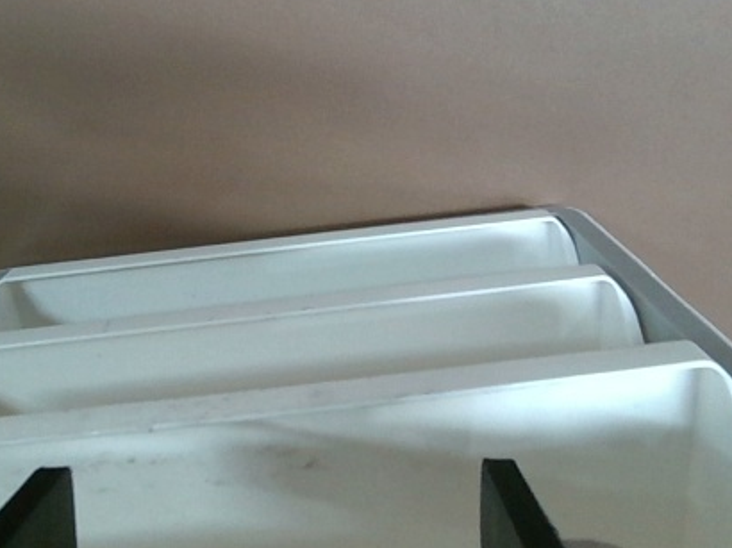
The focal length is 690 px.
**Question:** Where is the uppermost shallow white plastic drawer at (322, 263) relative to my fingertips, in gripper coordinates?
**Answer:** Right 0.3in, then up 1.1in, then forward 6.0in.

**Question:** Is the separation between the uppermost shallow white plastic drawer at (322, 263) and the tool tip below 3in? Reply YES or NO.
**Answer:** NO.

